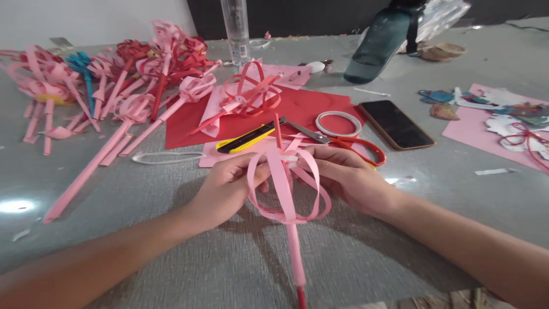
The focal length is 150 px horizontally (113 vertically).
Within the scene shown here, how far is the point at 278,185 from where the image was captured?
0.472ft

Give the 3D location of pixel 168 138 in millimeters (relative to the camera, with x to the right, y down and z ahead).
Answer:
(-217, -42, 291)

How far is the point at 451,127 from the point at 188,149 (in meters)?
0.538

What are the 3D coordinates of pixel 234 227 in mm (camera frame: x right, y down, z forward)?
(-57, 135, 204)

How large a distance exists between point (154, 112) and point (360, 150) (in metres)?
0.435

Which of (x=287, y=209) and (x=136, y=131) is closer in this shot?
(x=287, y=209)

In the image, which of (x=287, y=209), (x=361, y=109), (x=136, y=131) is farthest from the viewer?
(x=361, y=109)

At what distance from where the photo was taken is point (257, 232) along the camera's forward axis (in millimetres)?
203

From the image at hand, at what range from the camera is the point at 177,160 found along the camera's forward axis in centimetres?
26.1

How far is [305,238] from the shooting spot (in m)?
0.204

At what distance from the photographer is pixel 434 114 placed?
0.370 meters

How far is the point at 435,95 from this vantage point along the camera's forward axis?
1.340 feet

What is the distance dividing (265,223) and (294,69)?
50.7 cm

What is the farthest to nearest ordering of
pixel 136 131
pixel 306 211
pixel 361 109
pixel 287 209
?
pixel 361 109 → pixel 136 131 → pixel 306 211 → pixel 287 209

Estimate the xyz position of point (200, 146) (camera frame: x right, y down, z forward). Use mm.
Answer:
(-143, -20, 282)

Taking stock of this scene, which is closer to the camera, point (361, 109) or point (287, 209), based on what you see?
point (287, 209)

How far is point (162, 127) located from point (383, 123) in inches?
22.00

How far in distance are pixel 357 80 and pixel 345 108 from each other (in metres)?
0.154

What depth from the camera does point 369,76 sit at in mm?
417

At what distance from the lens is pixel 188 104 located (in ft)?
1.149

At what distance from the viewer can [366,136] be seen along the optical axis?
0.320 metres

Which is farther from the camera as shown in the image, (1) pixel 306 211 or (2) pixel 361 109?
(2) pixel 361 109

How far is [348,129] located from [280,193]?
26.1cm
